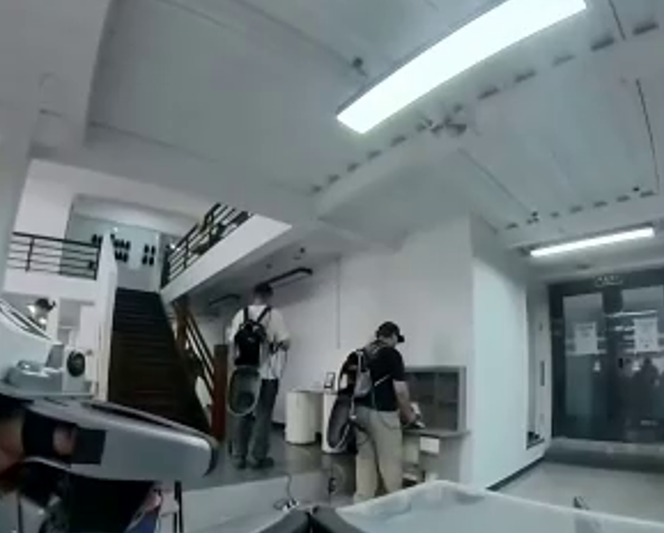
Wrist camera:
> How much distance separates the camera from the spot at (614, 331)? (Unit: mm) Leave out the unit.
4145
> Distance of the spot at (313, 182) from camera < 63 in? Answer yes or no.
No
